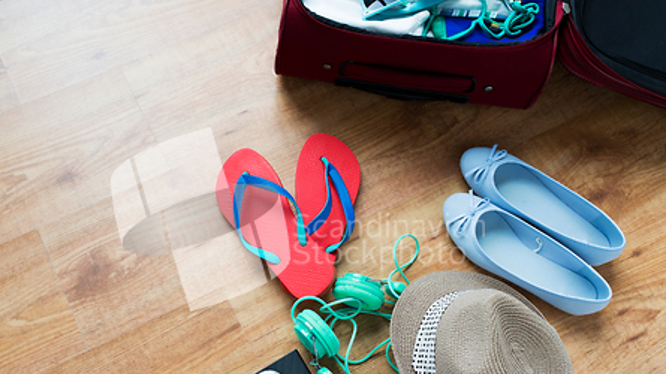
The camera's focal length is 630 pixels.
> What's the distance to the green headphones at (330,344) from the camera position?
The range from the camera to the green headphones at (330,344) is 0.807 metres.
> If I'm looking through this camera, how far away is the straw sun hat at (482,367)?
The straw sun hat at (482,367) sits 0.716 metres from the camera.
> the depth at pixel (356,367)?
From the viewpoint of this photo, pixel (356,367) is 0.856 metres away.
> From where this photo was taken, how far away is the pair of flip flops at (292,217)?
Seen from the camera, the pair of flip flops at (292,217) lies at a depth of 0.903 metres.
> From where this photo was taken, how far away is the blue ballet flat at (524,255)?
From the viewpoint of this photo, the blue ballet flat at (524,255) is 0.900 metres away.
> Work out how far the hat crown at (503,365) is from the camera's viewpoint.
The camera is separated from the hat crown at (503,365) by 0.718 metres.
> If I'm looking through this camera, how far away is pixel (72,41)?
The camera is separated from pixel (72,41) by 0.944 metres.
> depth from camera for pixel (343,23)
The camera depth at pixel (343,23) is 0.851 metres.
